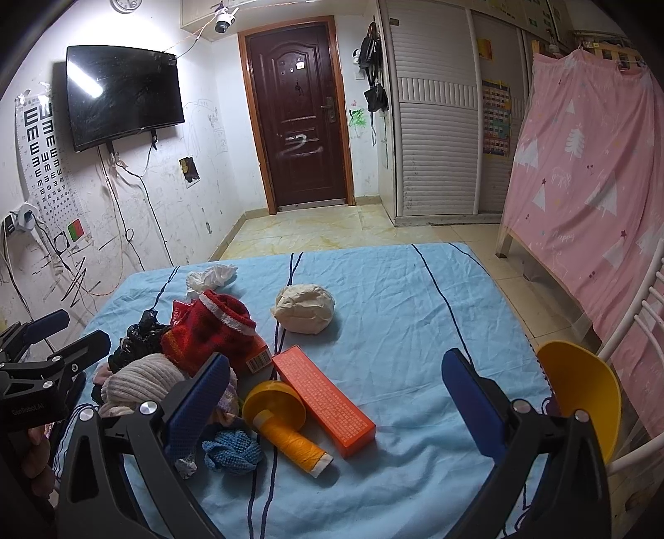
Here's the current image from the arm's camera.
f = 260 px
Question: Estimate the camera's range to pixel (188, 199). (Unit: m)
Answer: Pixel (188, 199) appears at a camera distance of 1.51 metres.

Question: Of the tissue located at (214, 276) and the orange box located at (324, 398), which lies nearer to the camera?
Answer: Between the orange box located at (324, 398) and the tissue located at (214, 276), the nearer to the camera turns out to be the orange box.

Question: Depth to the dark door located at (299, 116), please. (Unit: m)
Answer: The depth of the dark door located at (299, 116) is 2.04 metres.

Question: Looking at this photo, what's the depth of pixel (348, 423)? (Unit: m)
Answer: Relative to the camera, pixel (348, 423) sits at a depth of 0.14 metres.

